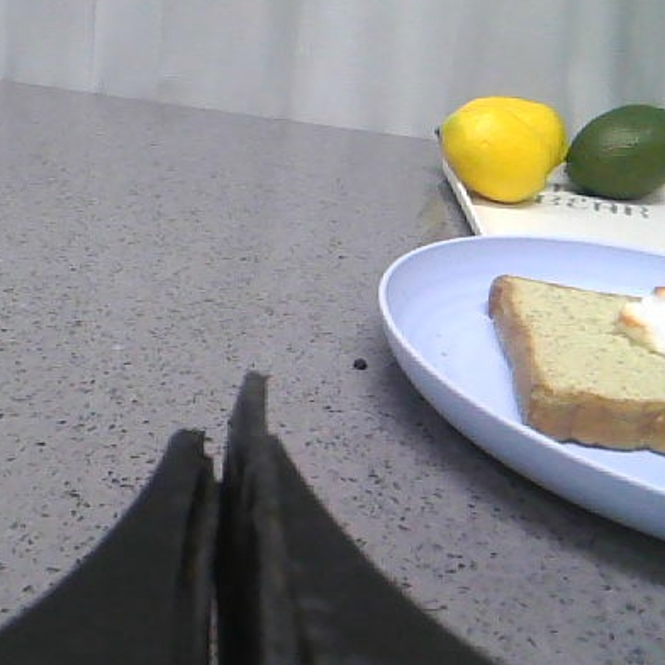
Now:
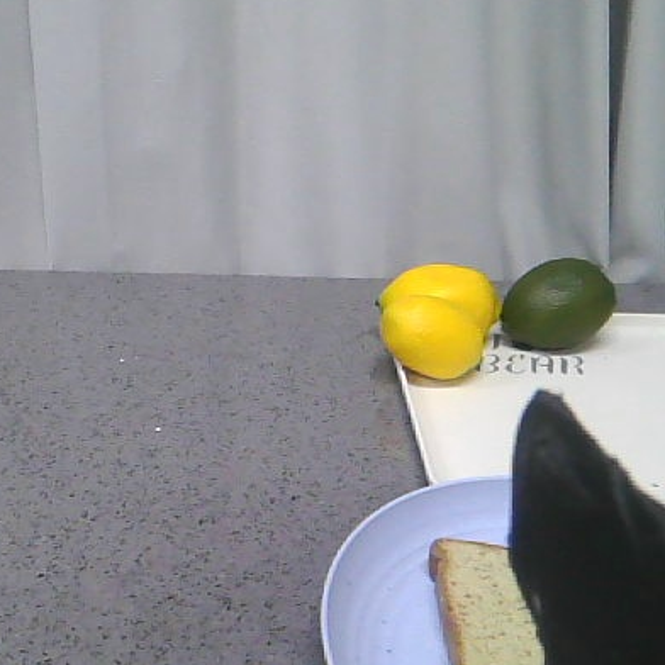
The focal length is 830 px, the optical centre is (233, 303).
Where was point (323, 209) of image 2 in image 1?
[384, 57]
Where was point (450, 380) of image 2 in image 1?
[510, 203]
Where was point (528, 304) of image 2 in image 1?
[598, 142]
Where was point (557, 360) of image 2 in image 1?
[620, 206]
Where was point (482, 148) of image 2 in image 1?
[561, 4]
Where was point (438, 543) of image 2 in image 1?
[502, 278]
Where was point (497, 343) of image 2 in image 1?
[558, 189]
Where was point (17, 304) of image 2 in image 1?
[58, 109]
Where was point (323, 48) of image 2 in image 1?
out of view
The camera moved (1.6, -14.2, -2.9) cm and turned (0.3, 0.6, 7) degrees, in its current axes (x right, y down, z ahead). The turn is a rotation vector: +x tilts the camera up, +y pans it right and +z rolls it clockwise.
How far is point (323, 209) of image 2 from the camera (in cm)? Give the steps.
Match in image 1: (384, 57)
Lens distortion: small
Corrected for the turn = (384, 57) rotated by (-0.3, -0.6, -7) degrees = (344, 46)
Parallax in y = 46 − 209 = -163 px
Pixels from centre = 46 − 303 = -257 px
Depth = (focal length × move down − pixels from centre × move ahead) / parallax = (830 × (-14.2) − (-257) × (-2.9)) / (-163) = (-11786 − 745.3) / (-163) = -12531.3 / (-163) = 76.9 cm
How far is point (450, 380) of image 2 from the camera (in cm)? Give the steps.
Match in image 1: (510, 203)
Lens distortion: small
Corrected for the turn = (510, 203) rotated by (-0.3, -0.6, -7) degrees = (486, 175)
Parallax in y = 175 − 380 = -205 px
Pixels from centre = 175 − 303 = -128 px
Depth = (focal length × move down − pixels from centre × move ahead) / parallax = (830 × (-14.2) − (-128) × (-2.9)) / (-205) = (-11786 − 371.2) / (-205) = -12157.2 / (-205) = 59.3 cm
